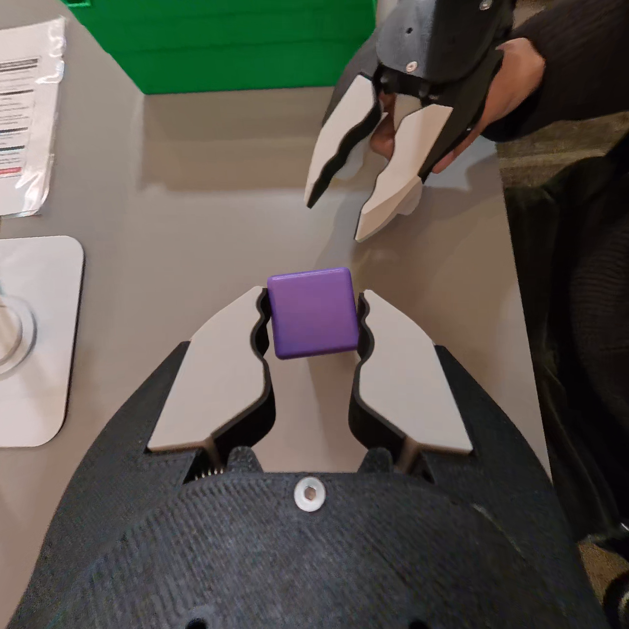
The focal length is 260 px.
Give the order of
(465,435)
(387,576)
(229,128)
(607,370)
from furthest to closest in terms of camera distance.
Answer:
1. (229,128)
2. (607,370)
3. (465,435)
4. (387,576)

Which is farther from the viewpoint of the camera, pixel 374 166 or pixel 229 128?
pixel 229 128

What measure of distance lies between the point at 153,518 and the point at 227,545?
0.58 inches

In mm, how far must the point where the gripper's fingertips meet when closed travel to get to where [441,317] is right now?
176

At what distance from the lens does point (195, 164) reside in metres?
0.312

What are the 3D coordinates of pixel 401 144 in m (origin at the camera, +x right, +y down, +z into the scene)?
(0.057, -0.111, 0.173)

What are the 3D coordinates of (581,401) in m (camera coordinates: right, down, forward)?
(0.279, 0.091, 0.275)

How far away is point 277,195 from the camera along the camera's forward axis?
29.9 cm

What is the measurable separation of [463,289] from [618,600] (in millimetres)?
1250

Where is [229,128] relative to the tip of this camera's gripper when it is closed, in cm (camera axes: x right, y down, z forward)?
(-10.0, -21.3, 17.2)

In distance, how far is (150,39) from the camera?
26.5 centimetres

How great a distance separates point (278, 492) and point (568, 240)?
1.312 ft

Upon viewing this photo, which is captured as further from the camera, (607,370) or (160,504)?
(607,370)

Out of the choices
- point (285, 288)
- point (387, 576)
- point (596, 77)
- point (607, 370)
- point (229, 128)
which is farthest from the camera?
point (229, 128)

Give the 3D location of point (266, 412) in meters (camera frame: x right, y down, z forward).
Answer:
(-0.013, 0.027, 0.073)

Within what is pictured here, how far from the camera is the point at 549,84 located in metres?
0.199

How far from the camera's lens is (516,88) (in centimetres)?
18.4

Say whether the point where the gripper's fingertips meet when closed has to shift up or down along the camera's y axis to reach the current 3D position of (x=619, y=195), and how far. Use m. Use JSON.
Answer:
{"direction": "up", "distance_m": 0.113}

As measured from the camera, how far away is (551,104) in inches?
8.25

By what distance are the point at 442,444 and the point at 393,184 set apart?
0.540 feet

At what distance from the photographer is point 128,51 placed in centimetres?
27.9

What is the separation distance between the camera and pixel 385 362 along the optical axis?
0.085 metres

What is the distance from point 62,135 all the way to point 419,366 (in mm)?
492

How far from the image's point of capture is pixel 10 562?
255 mm

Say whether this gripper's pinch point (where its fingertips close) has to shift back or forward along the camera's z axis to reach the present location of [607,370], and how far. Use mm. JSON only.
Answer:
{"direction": "forward", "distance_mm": 100}

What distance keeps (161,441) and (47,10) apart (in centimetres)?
63.7
